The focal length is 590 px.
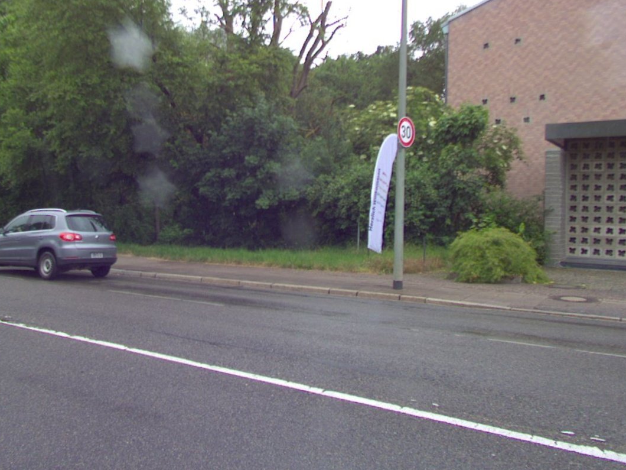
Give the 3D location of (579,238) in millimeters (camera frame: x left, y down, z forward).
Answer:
(-7633, 64, 18930)

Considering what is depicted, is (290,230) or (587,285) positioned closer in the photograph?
(587,285)

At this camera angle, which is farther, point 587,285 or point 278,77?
point 278,77

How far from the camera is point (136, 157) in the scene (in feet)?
72.5

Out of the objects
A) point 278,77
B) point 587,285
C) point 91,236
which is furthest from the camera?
point 278,77

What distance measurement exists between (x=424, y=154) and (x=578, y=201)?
4.54m

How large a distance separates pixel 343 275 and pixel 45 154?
15947 millimetres

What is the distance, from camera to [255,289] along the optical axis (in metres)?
13.0

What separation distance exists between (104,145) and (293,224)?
7434 millimetres

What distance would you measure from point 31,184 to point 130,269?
16195mm

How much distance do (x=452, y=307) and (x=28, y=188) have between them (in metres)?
23.4

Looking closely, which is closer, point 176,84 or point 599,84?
point 176,84

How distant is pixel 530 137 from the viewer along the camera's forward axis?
22.9 m

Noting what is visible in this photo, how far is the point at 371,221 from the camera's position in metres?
15.9

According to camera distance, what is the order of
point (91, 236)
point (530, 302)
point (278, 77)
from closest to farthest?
1. point (530, 302)
2. point (91, 236)
3. point (278, 77)

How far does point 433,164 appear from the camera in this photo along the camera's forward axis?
66.0ft

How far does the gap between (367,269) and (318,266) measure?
1.32m

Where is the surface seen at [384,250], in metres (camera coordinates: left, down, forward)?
(-1.78, 0.39, 15.96)

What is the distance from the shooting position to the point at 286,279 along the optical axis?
565 inches

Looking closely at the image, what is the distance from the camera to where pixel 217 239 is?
2255 cm

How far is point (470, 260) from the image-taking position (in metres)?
14.1

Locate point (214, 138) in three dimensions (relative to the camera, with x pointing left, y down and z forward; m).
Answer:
(3.28, -3.14, 19.36)

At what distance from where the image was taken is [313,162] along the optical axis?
2003cm
